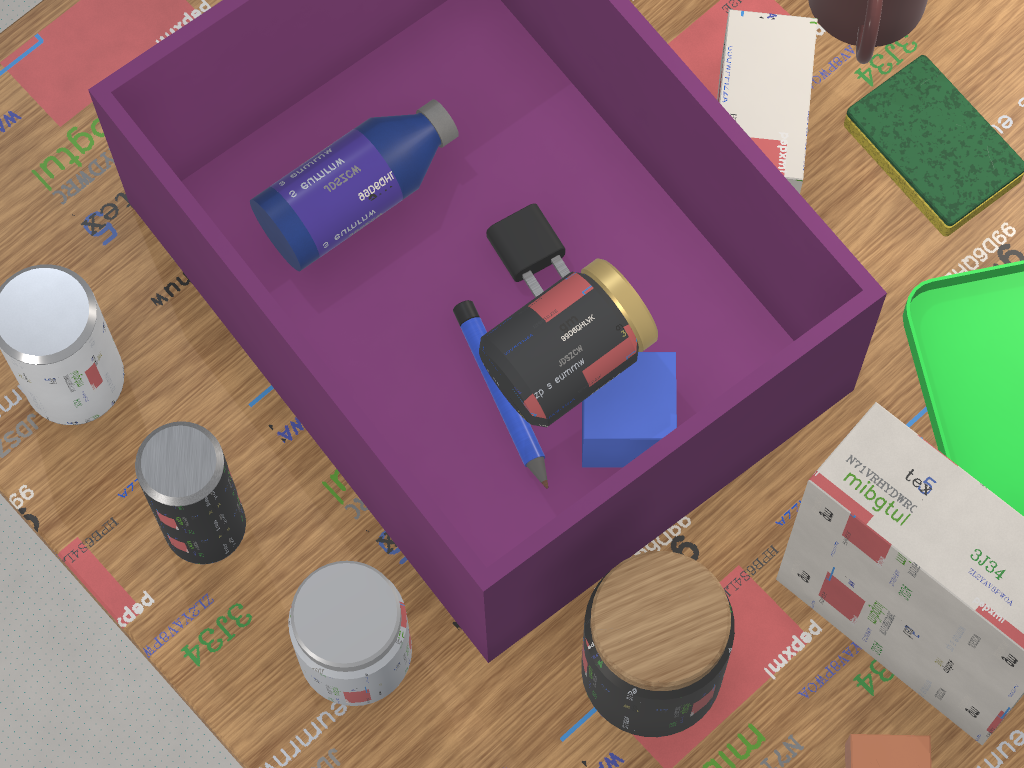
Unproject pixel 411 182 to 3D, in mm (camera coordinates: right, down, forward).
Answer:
(-66, -132, 1704)

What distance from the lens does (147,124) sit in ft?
5.409

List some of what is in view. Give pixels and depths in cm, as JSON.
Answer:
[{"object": "sponge", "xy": [934, 145], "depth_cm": 172.7}, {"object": "plug", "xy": [527, 246], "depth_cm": 170.7}]

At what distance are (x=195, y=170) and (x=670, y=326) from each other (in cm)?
33.7

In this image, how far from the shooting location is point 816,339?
152.5cm

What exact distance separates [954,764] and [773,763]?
0.369 ft

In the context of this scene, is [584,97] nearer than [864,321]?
No

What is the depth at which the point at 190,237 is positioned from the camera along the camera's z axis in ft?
5.248

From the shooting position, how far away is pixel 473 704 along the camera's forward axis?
1.625 m

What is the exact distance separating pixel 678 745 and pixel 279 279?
40.6cm

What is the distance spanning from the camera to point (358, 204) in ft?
5.540

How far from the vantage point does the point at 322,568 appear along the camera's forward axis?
1555mm

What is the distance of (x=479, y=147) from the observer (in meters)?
1.753

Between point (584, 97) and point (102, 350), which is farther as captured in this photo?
point (584, 97)

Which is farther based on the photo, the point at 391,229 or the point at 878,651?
the point at 391,229

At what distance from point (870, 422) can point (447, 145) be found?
1.378 feet

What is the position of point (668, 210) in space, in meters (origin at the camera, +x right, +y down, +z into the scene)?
(0.105, -0.116, 1.736)

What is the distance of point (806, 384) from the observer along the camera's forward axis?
5.215ft
